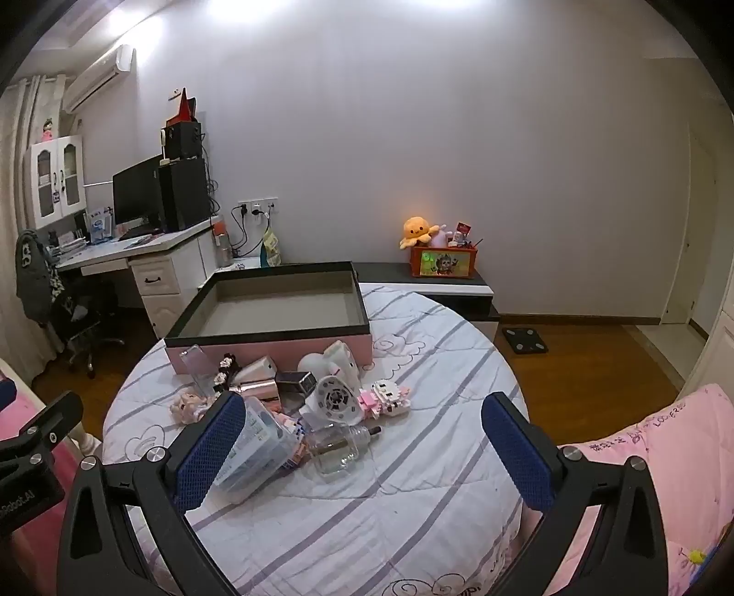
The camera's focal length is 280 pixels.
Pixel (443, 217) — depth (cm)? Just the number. 140.7
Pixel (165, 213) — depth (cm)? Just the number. 110.0
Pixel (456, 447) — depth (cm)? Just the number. 23.9
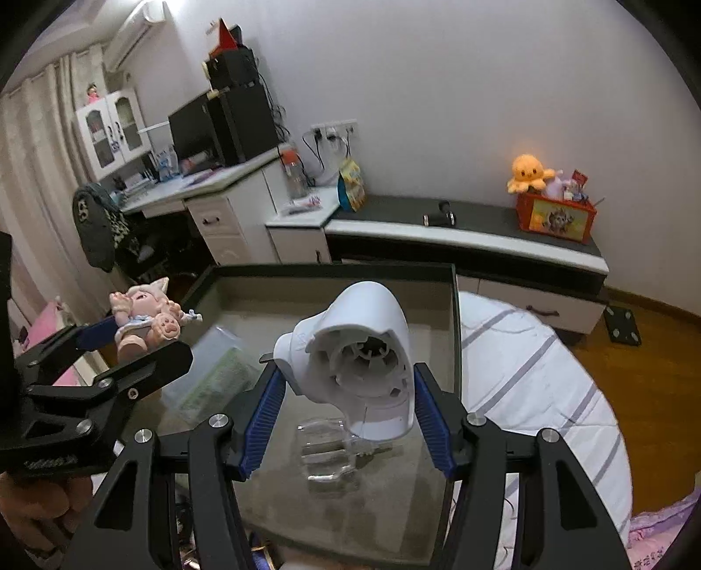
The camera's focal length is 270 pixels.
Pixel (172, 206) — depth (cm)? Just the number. 107.5
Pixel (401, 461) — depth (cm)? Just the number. 16.3
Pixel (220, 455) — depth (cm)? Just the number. 6.2
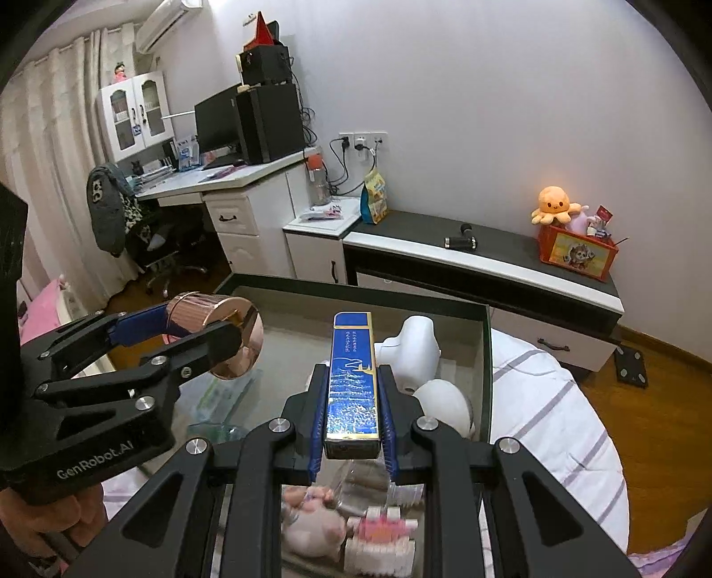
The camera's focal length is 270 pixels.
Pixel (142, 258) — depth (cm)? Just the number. 139.8
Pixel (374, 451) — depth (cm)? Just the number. 8.1
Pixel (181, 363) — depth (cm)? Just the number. 9.2
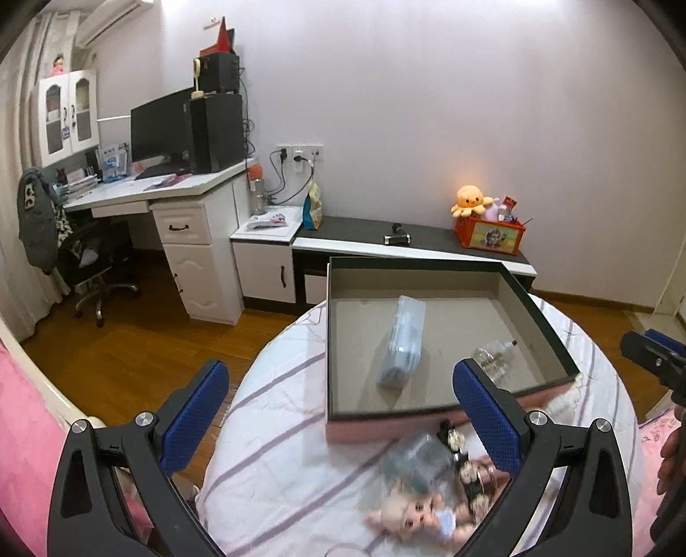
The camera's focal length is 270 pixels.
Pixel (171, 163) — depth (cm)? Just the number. 120.7
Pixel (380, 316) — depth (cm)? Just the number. 35.4
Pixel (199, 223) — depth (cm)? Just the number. 94.9
